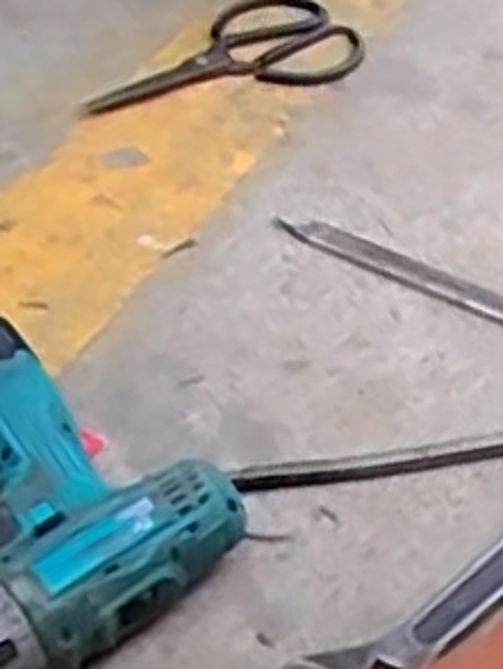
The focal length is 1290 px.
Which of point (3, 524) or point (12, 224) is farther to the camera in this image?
point (12, 224)

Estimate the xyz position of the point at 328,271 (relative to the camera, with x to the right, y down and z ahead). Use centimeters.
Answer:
(4.7, -3.8, 78.5)

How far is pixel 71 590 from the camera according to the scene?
0.57 metres

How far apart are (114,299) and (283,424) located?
0.13 meters

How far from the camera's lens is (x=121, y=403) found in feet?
2.34

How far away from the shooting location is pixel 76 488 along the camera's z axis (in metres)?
0.62

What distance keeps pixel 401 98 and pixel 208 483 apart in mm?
405

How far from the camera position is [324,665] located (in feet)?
1.94

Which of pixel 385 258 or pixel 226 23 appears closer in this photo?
pixel 385 258

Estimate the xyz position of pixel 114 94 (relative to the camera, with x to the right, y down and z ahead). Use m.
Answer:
(-0.096, -0.168, 0.903)

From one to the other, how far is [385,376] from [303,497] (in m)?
0.10

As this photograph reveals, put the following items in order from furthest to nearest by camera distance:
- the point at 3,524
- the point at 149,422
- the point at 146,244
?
the point at 146,244 → the point at 149,422 → the point at 3,524

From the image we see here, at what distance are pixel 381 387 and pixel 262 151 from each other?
0.717 feet

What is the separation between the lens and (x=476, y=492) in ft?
2.19

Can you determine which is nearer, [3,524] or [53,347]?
[3,524]

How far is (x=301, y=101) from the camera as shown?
0.91 m

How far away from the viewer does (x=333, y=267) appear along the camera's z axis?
0.79m

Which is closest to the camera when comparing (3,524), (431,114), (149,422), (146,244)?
(3,524)

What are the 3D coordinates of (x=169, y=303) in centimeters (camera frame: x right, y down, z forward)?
(-4.7, -1.8, 76.0)

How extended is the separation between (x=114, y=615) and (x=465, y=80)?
1.713 ft

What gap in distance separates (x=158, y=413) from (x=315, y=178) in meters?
0.22

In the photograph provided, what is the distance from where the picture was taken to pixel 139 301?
2.494 feet

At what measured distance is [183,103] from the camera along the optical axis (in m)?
0.90
